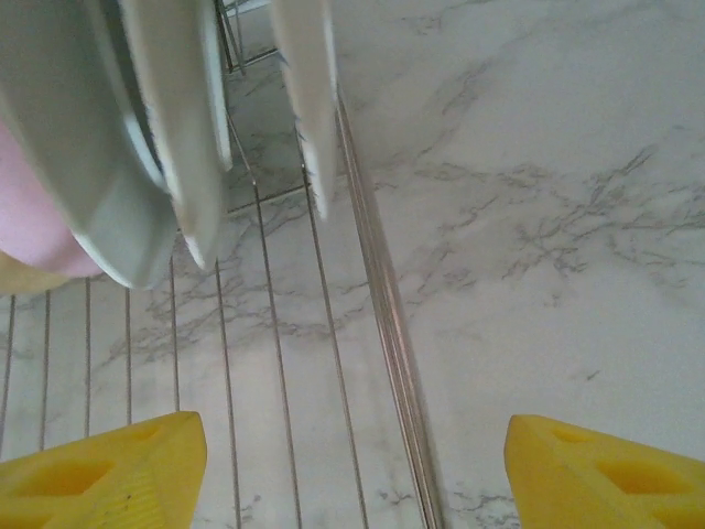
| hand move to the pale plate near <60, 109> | 6.6 centimeters to the left, 6.4 centimeters up, 3.1 centimeters forward |
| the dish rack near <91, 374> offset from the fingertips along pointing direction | 15.1 centimeters |
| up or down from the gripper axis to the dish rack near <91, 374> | Down |
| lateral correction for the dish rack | Left |
